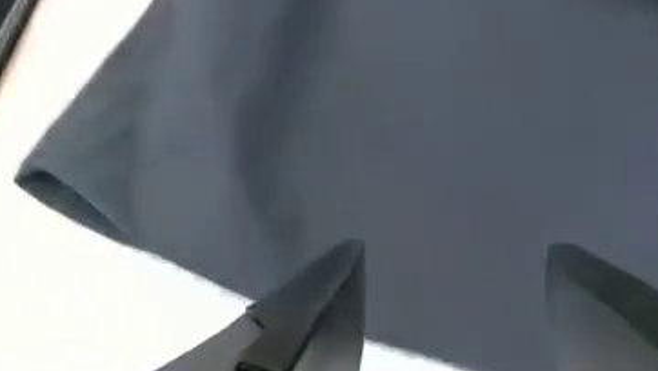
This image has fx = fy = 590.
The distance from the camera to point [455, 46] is 0.20 meters.
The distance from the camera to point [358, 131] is 0.19 meters.
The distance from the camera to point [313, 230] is 0.18 meters.
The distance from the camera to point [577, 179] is 0.18 meters.
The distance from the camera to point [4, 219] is 0.18 meters.
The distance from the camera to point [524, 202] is 0.18 meters.
